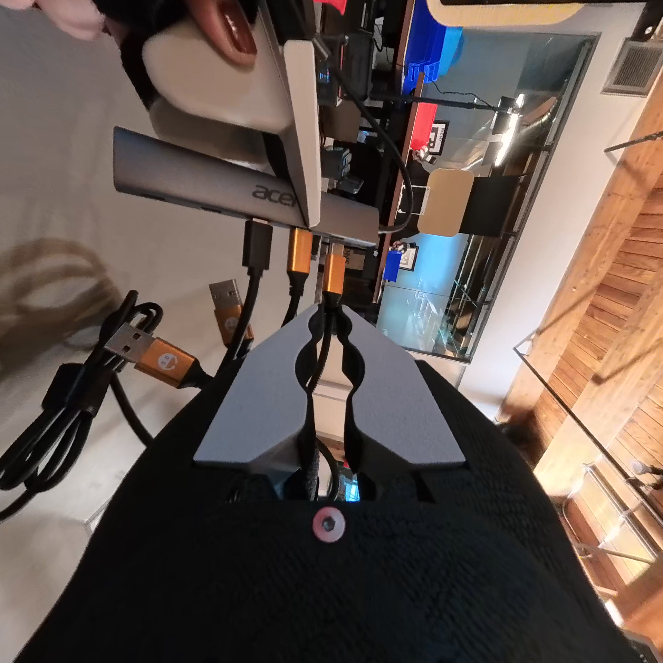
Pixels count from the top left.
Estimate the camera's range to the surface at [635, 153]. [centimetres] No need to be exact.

287cm.

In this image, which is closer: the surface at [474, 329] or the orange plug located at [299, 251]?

The orange plug located at [299, 251].

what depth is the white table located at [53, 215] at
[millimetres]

147mm.

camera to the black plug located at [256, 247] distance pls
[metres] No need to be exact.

0.13m.

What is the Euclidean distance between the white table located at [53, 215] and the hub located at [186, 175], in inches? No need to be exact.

4in.

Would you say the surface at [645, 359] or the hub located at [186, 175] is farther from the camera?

The surface at [645, 359].

